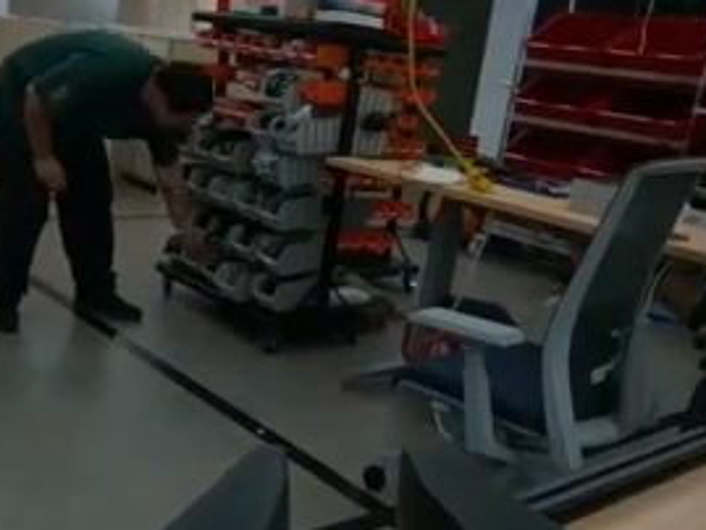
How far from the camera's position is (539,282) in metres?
3.761

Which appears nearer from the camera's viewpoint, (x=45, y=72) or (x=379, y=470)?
(x=379, y=470)

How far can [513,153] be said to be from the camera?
4572 millimetres

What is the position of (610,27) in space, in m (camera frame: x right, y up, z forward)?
(1.232, 1.136, 4.340)

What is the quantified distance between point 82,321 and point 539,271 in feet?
6.665

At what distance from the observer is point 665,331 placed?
374.4 cm

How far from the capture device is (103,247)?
312.1 centimetres

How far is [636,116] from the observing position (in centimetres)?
411.9

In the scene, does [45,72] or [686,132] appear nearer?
[45,72]

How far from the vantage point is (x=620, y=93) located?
424.2 cm

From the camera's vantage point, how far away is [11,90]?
2.770 m

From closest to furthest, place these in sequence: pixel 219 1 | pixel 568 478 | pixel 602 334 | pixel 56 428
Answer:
1. pixel 568 478
2. pixel 602 334
3. pixel 56 428
4. pixel 219 1

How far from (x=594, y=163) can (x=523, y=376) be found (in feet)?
8.596

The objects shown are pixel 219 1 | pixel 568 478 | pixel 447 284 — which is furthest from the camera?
pixel 219 1

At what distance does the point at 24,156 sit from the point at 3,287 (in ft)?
1.554

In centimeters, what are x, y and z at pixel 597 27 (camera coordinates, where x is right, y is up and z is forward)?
(118.3, 114.9, 438.6)

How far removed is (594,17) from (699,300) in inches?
63.63

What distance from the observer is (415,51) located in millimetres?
3372

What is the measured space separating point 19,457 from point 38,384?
0.490 m

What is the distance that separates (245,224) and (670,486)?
2.714 metres

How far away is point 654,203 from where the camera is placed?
5.783 feet

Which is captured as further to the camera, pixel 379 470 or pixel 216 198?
pixel 216 198

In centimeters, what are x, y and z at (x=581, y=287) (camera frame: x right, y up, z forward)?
(45.3, -4.9, 174.5)
